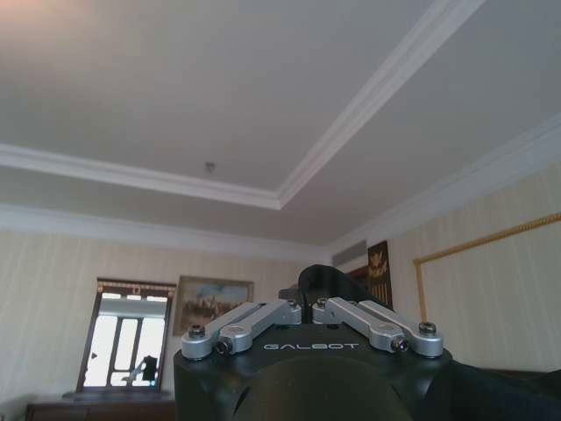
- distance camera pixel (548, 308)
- Roughly 1.81 m.
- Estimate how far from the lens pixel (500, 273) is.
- Estimated at 2.09 m.
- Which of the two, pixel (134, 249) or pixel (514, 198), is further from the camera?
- Probably pixel (134, 249).
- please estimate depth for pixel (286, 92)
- The camera is 1.91 m from pixel (286, 92).
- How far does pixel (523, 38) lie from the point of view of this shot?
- It's 1.41 m away.
